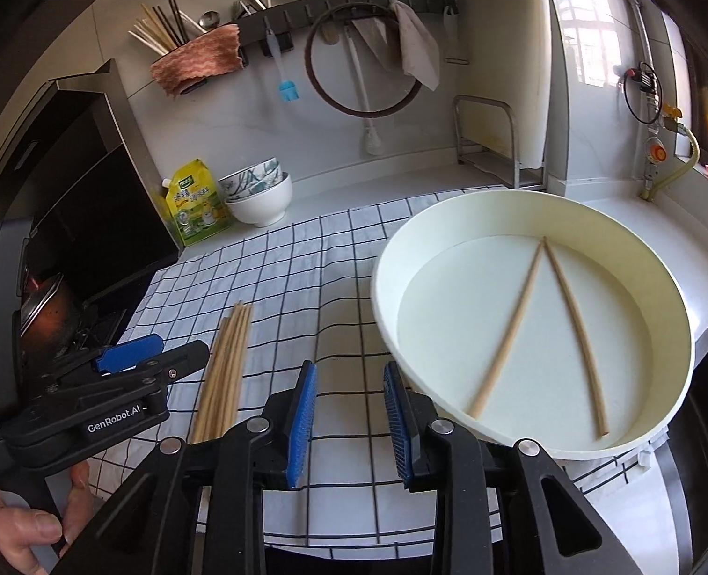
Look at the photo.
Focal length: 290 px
(1) Please report the distance between the lens and the spot at (214, 182). (Unit: centimetres)
Solution: Looks like 55.3 cm.
(2) I'd like to know how much farther the spot at (465, 161) is than the spot at (589, 385) from where the camera is. (Unit: centimetres)
Solution: 40.9 cm.
(3) From where this photo was taken, how far away is the spot at (429, 288)? (Unit: centimetres)
Solution: It's about 27.8 cm away.
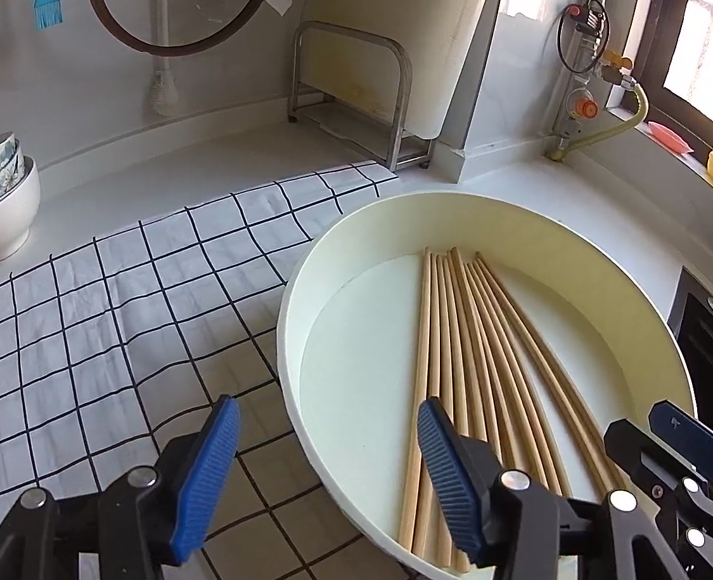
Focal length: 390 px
(4) Please report the distance between the lens and the spot at (379, 114). (Unit: centimetres)
Solution: Looks like 43.6 cm.
(5) I'd like to know how much farther the spot at (273, 496) is than the spot at (472, 453) from where the camera is. (Unit: centimetres)
Solution: 11.2 cm.
(6) From where this photo was taken, how far away is the spot at (385, 216)? (Unit: centimetres)
Solution: It's about 28.8 cm away.
